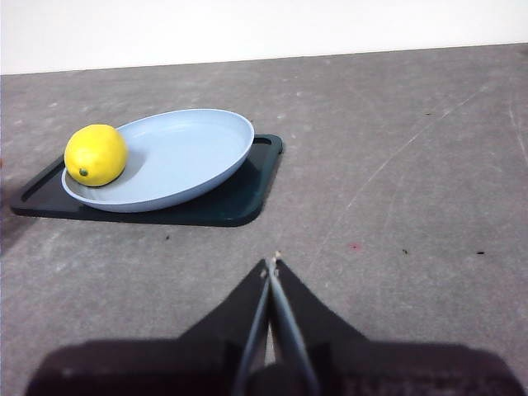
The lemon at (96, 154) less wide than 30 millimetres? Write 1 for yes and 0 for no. 0
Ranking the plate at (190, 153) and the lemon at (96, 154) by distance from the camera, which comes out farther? The plate
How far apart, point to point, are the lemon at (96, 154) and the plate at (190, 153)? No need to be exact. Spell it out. One hundred millimetres
